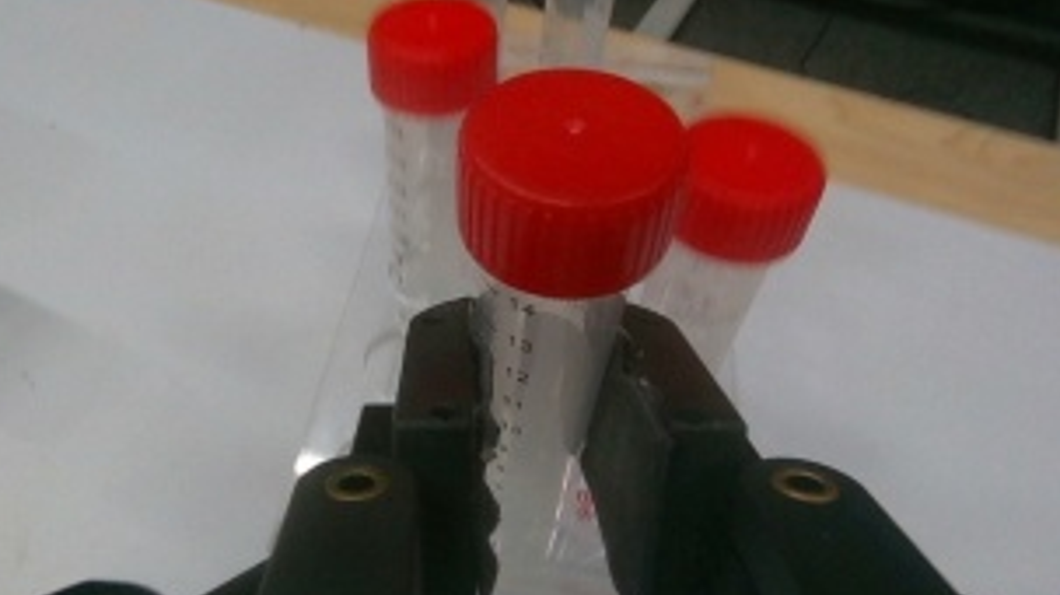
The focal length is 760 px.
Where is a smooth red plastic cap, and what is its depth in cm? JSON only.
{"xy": [757, 176], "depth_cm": 9.8}
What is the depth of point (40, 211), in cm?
27.4
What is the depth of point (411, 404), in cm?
7.9
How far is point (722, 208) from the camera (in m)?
0.098
